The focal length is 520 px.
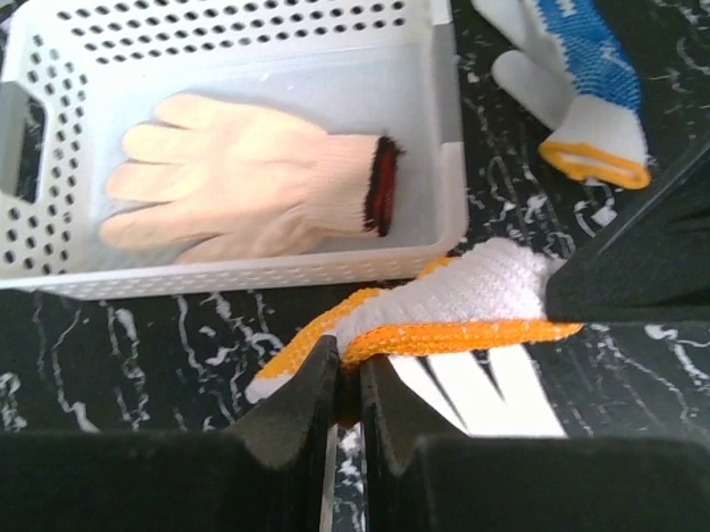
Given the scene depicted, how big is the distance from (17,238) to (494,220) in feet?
1.05

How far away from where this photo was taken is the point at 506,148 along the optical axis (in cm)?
37.6

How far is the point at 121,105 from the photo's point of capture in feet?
1.38

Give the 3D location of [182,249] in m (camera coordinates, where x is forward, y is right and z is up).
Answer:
(0.381, -0.127, 0.012)

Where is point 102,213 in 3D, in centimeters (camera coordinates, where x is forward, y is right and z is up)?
(39.5, -19.3, 4.0)

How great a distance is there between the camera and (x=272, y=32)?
395 millimetres

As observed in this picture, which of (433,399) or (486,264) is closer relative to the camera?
(486,264)

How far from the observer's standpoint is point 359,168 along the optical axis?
357 millimetres

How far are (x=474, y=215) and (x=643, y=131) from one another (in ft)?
0.43

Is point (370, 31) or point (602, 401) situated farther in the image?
point (370, 31)

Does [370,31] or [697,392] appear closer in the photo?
[697,392]

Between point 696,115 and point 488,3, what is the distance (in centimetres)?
17.3

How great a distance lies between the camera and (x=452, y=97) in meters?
0.30

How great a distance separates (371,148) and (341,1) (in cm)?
11.0

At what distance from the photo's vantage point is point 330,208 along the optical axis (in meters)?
0.35

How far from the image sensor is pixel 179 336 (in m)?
0.37

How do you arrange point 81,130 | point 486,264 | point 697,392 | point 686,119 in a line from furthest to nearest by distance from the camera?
point 81,130
point 686,119
point 697,392
point 486,264

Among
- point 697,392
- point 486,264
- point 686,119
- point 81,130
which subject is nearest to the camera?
point 486,264

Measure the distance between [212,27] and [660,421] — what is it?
40.8cm

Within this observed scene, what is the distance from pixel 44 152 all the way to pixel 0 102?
0.04m

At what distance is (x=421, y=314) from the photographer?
0.14 m

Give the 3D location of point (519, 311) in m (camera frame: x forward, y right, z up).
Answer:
(0.138, 0.044, -0.012)

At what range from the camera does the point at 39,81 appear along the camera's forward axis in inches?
14.58
